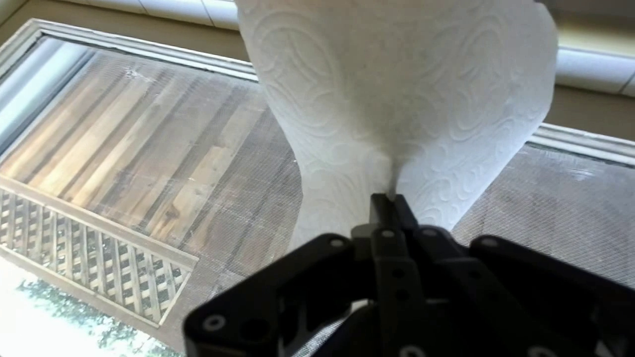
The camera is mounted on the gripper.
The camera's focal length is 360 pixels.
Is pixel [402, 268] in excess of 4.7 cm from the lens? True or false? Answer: true
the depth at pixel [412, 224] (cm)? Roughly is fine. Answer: about 14 cm
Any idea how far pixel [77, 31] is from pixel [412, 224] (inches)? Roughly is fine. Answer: about 25 in
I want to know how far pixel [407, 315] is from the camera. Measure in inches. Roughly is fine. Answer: about 3 in
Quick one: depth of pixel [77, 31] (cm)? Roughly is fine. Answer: about 56 cm
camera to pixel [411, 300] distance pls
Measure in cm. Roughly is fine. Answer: about 9 cm
